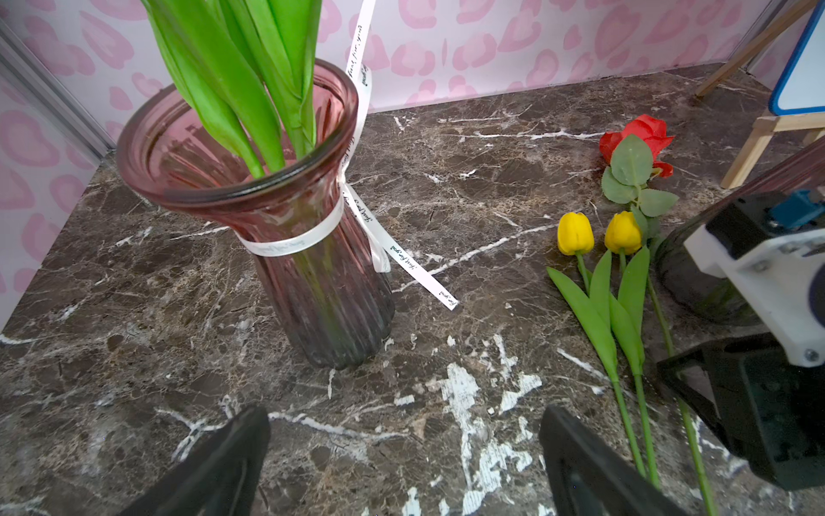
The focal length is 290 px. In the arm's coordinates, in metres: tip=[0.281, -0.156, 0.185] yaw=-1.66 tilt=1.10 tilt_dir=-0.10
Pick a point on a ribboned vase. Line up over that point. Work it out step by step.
Ribboned vase: pixel (313, 250)
Going straight down, the gripper lands at: (400, 457)
Offset right in the image ≈ -0.048 m
Offset up in the image ≈ 0.080 m
Image right, in the arm's axes = (cos(yaw), sin(yaw)) = (cos(-1.66), sin(-1.66)) = (-0.089, -0.996)
Image up, in the arm's axes = (-sin(yaw), cos(yaw)) = (0.996, -0.089)
Move = offset right × image right + offset up × image up = -0.048 × (-0.089, -0.996) + 0.080 × (0.996, -0.089) = (0.084, 0.041) m
Target = tip + move = (0.281, -0.156) + (0.084, 0.041) = (0.365, -0.115) m
Distance to move = √(0.084² + 0.041²) = 0.093 m
Already lined up (within 0.02 m)? 0.093 ≥ 0.02, so no
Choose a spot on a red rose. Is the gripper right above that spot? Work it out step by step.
Red rose: pixel (638, 133)
Going straight down, the gripper lands at: (400, 457)
Offset right in the image ≈ 0.296 m
Offset up in the image ≈ 0.311 m
Image right, in the arm's axes = (cos(yaw), sin(yaw)) = (cos(-1.66), sin(-1.66)) = (-0.089, -0.996)
Image up, in the arm's axes = (-sin(yaw), cos(yaw)) = (0.996, -0.089)
Move = offset right × image right + offset up × image up = 0.296 × (-0.089, -0.996) + 0.311 × (0.996, -0.089) = (0.283, -0.322) m
Target = tip + move = (0.281, -0.156) + (0.283, -0.322) = (0.564, -0.478) m
Distance to move = √(0.283² + (-0.322)²) = 0.429 m
Lined up (within 0.02 m)? 0.429 ≥ 0.02, so no
